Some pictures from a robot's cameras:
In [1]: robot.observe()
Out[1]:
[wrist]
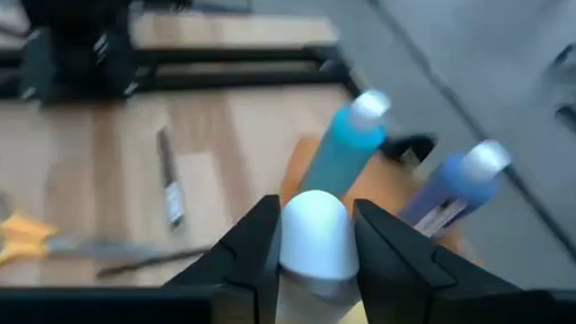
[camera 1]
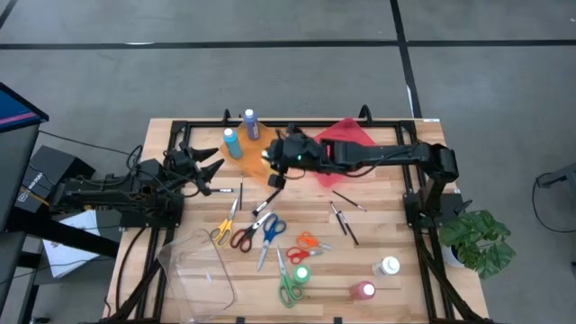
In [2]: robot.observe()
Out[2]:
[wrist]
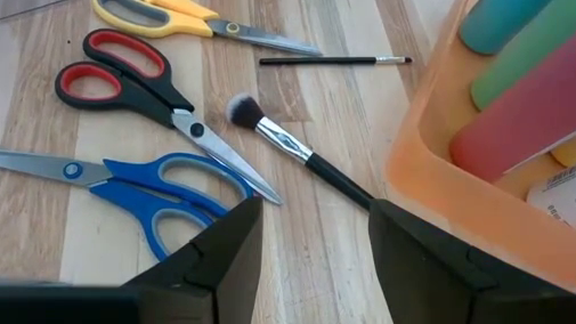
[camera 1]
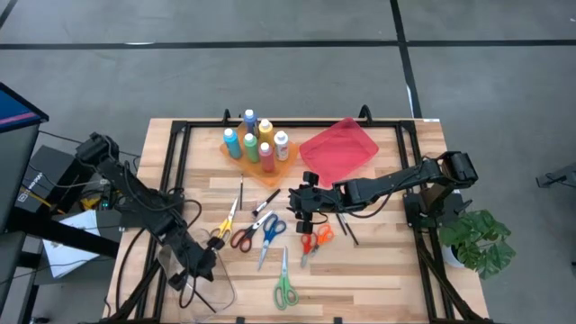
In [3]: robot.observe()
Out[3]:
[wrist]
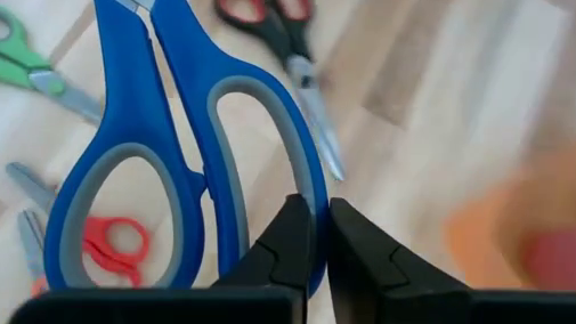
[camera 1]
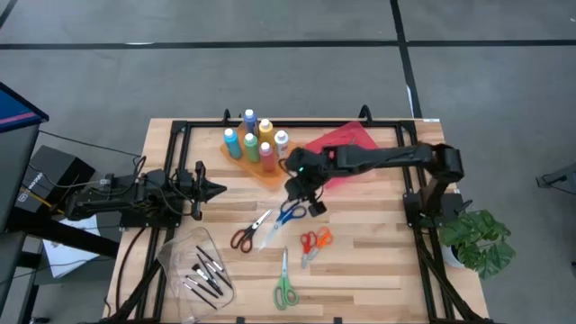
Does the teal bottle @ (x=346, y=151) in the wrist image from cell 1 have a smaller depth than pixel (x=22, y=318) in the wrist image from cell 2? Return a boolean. false
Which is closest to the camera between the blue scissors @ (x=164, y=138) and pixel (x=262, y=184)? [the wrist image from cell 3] blue scissors @ (x=164, y=138)
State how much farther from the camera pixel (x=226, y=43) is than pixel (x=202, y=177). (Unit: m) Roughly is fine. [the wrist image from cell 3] 0.19
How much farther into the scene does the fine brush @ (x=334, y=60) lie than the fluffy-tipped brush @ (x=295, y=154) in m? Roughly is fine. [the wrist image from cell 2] 0.05
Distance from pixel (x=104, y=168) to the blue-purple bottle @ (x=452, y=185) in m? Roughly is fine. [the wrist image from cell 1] 0.35
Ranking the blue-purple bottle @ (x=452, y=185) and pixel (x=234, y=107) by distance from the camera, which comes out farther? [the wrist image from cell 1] pixel (x=234, y=107)
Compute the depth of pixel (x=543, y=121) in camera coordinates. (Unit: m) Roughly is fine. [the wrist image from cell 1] 2.26
